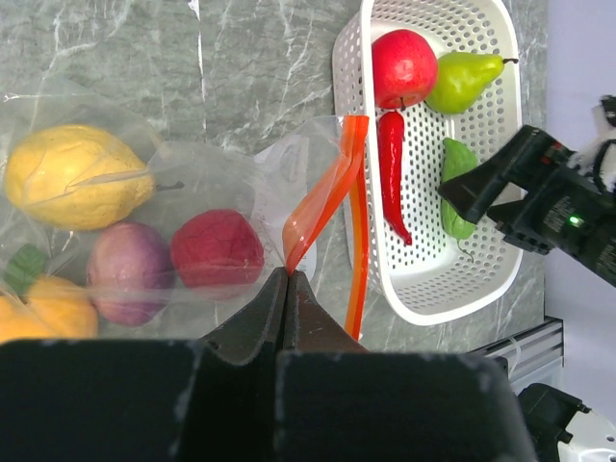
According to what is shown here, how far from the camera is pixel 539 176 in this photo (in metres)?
0.333

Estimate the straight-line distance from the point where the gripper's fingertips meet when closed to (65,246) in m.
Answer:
0.208

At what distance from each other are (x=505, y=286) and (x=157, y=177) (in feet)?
1.342

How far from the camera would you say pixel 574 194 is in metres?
0.306

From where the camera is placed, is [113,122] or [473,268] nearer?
[113,122]

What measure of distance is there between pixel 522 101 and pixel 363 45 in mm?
413

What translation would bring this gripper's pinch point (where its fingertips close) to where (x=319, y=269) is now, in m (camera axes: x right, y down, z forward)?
(0.020, 0.021, 0.268)

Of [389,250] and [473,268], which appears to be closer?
[389,250]

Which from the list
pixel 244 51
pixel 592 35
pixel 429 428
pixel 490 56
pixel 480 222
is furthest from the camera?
pixel 592 35

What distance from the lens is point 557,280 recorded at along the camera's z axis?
698 millimetres

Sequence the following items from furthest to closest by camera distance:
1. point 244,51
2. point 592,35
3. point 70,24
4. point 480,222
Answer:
1. point 592,35
2. point 480,222
3. point 244,51
4. point 70,24

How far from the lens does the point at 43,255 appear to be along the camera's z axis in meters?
0.268

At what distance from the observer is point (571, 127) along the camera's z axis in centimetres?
65.0

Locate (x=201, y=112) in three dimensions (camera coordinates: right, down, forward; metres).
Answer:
(-0.095, -0.110, 0.341)

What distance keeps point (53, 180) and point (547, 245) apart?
428mm

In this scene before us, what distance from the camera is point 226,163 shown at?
13.99 inches

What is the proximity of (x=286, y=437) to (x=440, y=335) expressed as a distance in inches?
21.75

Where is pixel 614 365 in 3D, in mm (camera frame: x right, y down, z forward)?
(529, 226, 641)

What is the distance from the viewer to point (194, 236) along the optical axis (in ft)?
0.881

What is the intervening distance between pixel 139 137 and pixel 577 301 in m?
0.756

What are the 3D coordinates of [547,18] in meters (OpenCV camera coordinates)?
(0.406, -0.363, 0.629)

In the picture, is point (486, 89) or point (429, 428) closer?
point (429, 428)

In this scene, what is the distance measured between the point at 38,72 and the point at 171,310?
0.699 feet

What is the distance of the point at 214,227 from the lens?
0.896 feet

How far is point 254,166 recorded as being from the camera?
0.368 m

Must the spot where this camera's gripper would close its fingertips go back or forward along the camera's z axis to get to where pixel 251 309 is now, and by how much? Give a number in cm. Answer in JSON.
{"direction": "back", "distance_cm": 4.9}

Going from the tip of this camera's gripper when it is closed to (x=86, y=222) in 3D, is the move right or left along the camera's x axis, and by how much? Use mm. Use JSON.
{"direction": "left", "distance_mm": 146}
